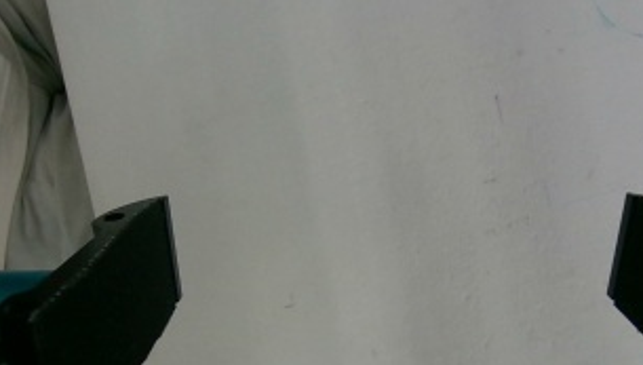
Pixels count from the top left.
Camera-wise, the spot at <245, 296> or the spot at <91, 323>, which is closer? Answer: That would be the spot at <91, 323>.
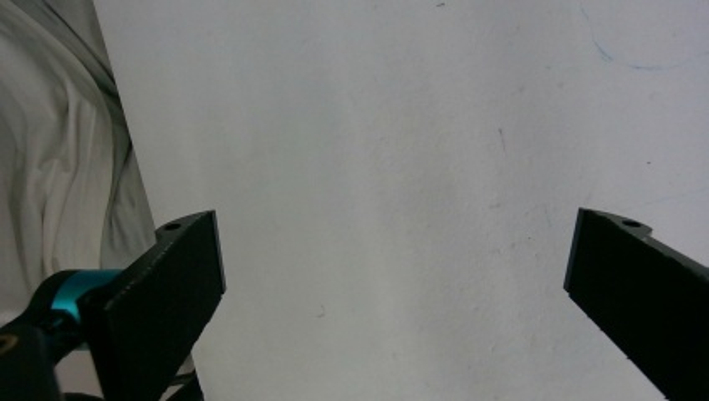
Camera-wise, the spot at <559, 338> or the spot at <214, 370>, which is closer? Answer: That would be the spot at <559, 338>.
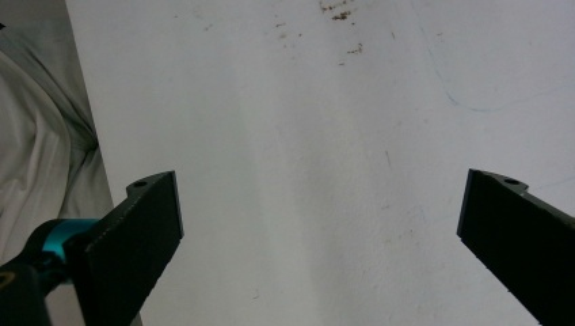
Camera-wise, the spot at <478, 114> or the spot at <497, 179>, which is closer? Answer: That would be the spot at <497, 179>.
